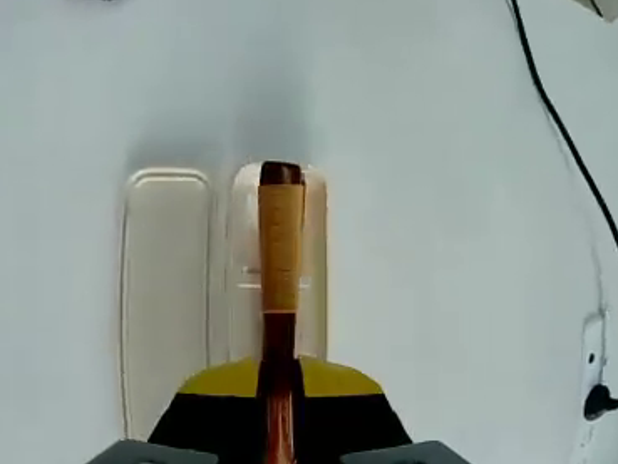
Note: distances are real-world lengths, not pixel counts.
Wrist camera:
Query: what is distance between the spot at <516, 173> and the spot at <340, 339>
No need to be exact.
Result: Approx. 0.19 m
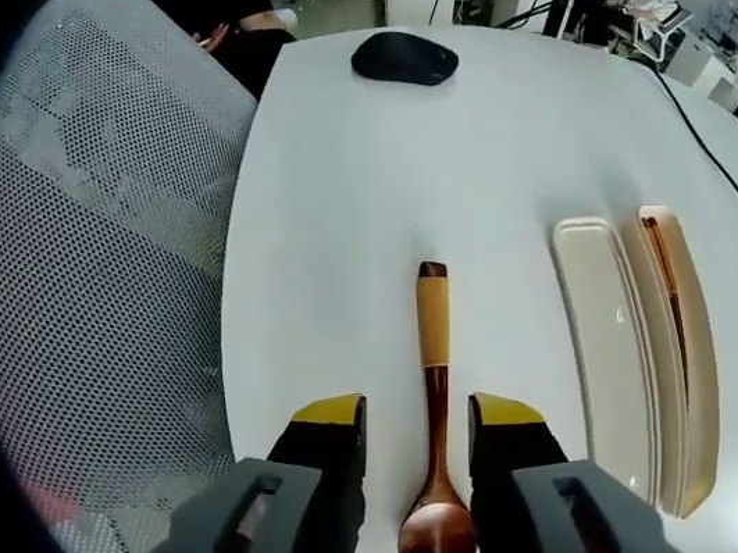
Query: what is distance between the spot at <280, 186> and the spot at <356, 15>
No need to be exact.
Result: Approx. 2.78 m
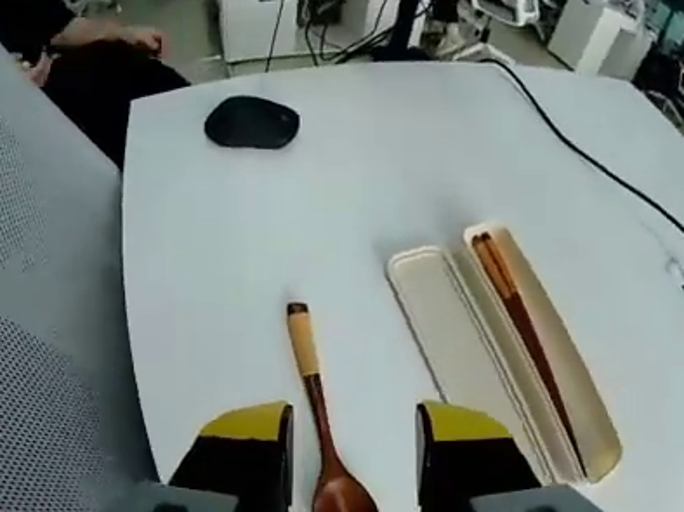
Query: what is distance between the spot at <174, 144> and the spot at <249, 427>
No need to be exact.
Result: Approx. 0.35 m
